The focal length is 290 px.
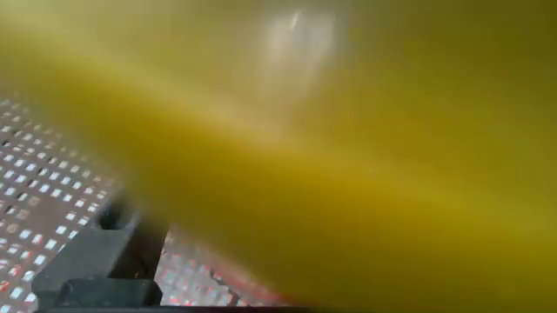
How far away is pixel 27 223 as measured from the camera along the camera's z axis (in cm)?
21.7

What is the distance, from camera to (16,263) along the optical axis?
0.205 metres

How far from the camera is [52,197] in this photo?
226mm

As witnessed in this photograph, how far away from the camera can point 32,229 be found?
0.216m

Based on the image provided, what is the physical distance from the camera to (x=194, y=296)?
8.16 inches

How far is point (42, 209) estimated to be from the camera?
0.729 feet

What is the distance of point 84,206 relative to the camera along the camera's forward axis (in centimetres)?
22.5
